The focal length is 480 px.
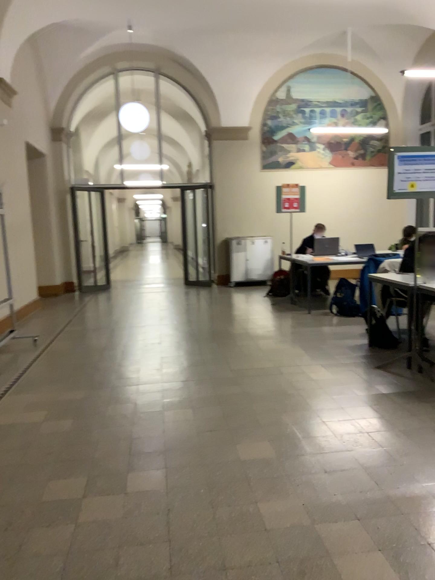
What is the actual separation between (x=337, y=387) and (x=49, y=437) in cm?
206

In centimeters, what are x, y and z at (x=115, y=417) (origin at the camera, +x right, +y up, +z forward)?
(-67, -89, 322)

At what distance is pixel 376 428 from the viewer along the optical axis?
9.56 feet

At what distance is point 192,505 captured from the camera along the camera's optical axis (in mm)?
2178

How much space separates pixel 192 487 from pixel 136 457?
0.46m

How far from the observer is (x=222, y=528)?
2004mm

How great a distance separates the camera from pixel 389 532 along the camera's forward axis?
195cm

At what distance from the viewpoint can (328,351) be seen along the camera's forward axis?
15.1 feet

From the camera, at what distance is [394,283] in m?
4.28

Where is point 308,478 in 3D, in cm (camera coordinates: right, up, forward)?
(45, -95, 237)

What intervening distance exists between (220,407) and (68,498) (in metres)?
1.27

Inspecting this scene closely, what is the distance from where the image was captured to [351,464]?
249cm

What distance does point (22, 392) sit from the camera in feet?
12.3

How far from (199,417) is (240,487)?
89 cm

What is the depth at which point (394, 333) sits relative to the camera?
15.2 feet

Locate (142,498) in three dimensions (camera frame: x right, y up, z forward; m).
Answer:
(-0.34, -1.00, 2.25)

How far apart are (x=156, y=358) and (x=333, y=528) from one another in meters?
2.77
